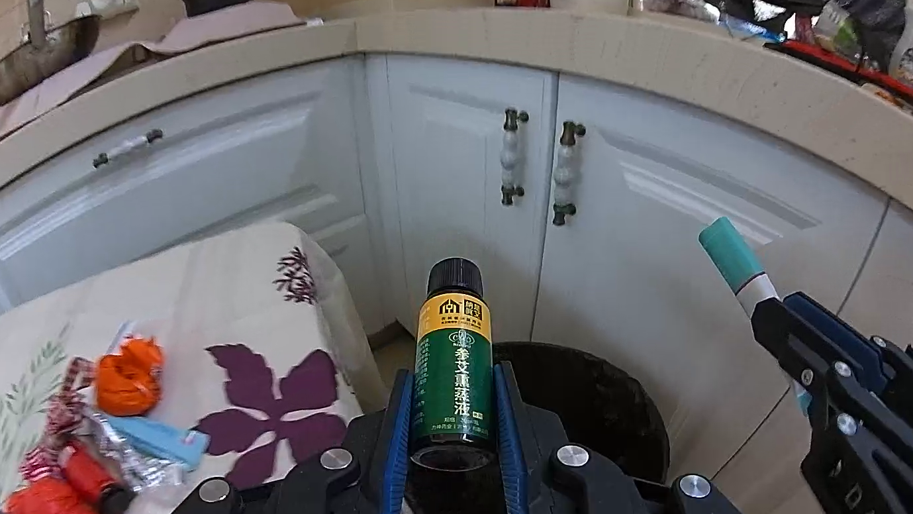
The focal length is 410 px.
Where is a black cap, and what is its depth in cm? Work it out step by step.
Position in the image: (455, 273)
Edges: (429, 277), (481, 278)
Size in pixels = √((481 − 429)² + (278 − 277)²) = 52 px
Physical size ≈ 1.8 cm
Depth = focal length × physical size ÷ size in pixels = 410 × 1.8 ÷ 52 = 14.2 cm
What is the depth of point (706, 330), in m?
0.355
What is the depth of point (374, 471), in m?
0.077
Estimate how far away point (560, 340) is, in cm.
54.9
